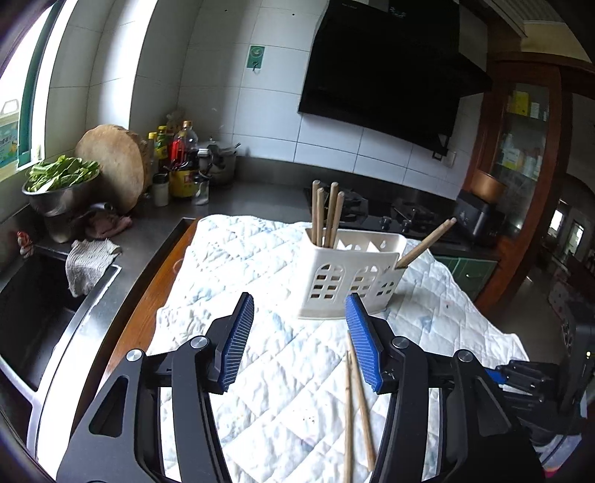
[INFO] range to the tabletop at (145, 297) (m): 0.34
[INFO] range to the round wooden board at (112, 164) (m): 0.48
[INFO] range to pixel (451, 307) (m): 0.45
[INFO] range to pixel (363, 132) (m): 1.08
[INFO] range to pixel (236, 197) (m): 0.88
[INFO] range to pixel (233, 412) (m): 0.21
